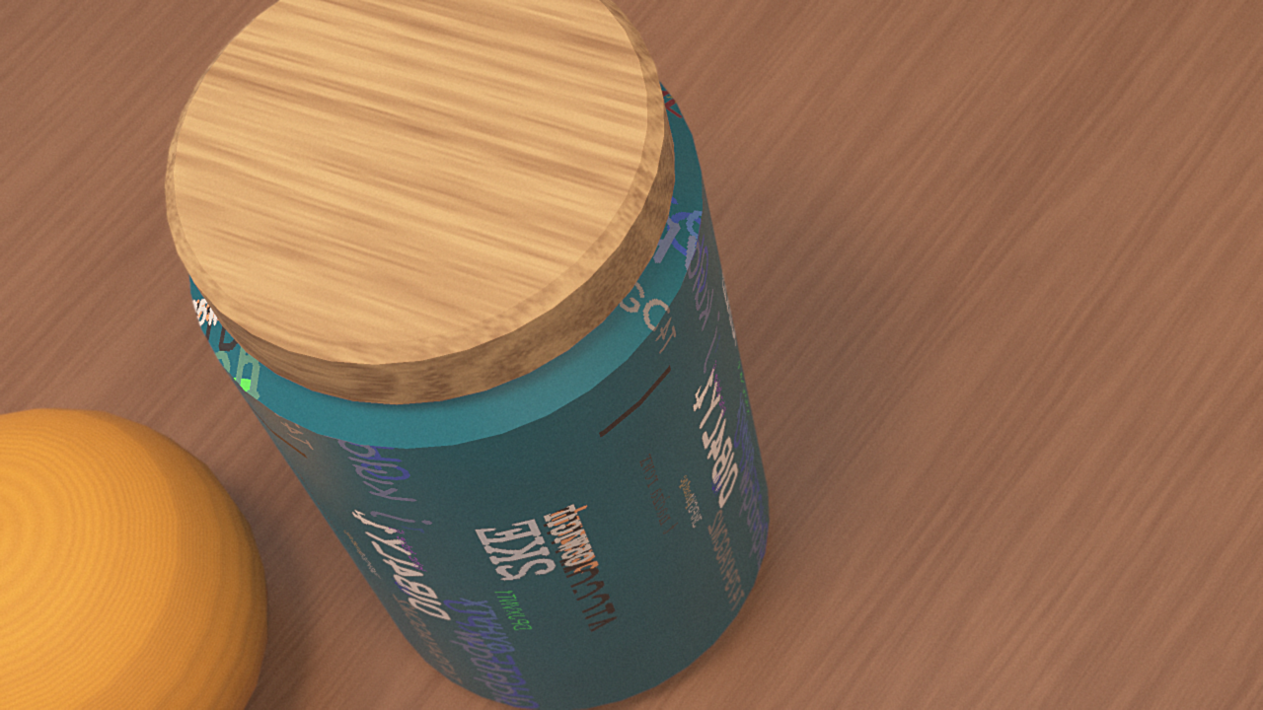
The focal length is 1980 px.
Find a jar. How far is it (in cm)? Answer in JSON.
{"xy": [482, 328], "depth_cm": 25.4}
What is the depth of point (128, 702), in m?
0.323
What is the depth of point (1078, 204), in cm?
40.3
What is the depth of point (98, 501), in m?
0.328
